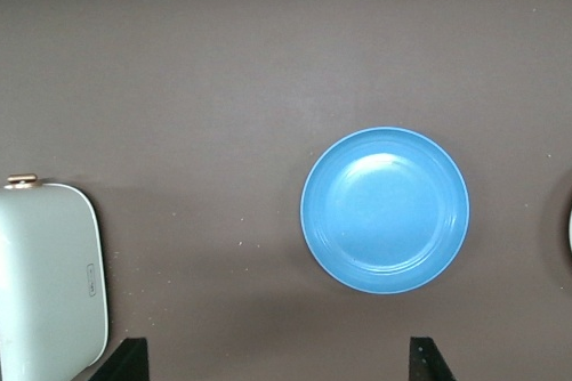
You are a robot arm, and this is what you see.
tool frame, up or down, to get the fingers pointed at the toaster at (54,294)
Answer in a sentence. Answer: In the end effector's frame, pointing straight at the toaster at (54,294) requires the gripper to move down.
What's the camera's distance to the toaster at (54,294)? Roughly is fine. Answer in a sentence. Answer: From the viewpoint of this photo, the toaster at (54,294) is 44 centimetres away.
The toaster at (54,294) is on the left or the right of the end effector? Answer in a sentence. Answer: In the photo, the toaster at (54,294) is found to the left of the gripper.
